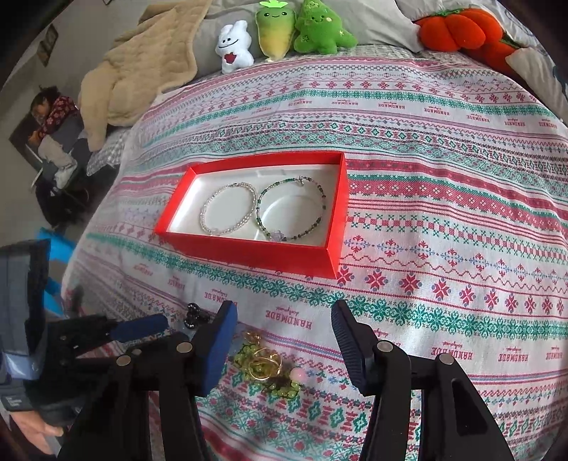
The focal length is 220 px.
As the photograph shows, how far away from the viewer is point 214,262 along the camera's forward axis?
0.723 ft

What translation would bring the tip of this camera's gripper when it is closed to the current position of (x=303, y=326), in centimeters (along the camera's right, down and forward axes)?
(1.3, 2.3, 3.4)

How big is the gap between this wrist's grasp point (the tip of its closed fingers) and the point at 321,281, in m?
0.06

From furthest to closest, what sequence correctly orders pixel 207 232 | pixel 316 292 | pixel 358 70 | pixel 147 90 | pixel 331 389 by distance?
pixel 147 90 → pixel 358 70 → pixel 207 232 → pixel 316 292 → pixel 331 389

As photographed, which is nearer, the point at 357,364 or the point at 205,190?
the point at 357,364

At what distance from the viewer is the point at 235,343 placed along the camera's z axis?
17.9cm

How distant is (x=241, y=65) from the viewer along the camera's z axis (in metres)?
0.45

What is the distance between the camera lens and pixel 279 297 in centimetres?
17.7

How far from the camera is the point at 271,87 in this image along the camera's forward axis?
322 mm

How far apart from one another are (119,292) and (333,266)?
29.4 centimetres

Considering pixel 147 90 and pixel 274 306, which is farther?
pixel 147 90

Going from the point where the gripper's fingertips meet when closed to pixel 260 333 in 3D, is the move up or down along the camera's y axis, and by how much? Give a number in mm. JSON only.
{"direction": "down", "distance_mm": 34}

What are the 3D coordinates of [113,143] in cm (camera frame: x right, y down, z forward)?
(-79.8, -49.6, 69.2)

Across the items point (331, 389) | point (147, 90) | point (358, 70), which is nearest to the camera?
point (331, 389)

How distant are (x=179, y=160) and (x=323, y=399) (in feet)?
1.25

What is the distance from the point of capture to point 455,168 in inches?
6.74

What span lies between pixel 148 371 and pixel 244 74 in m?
0.52

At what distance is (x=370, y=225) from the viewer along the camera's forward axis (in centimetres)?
18.8

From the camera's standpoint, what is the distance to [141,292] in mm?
231

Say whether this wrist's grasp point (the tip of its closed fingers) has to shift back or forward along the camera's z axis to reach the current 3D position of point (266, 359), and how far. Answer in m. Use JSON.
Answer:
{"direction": "forward", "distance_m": 0.022}

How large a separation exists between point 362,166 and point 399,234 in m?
0.09

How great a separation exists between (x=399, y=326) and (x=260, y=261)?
0.404 feet

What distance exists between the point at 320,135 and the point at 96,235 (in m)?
0.47

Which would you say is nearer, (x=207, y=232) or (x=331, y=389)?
(x=331, y=389)

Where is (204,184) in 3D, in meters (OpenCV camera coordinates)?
(-0.092, -0.075, 0.230)

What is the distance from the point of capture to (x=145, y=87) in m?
0.56

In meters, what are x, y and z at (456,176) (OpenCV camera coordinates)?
(0.180, -0.077, 0.168)
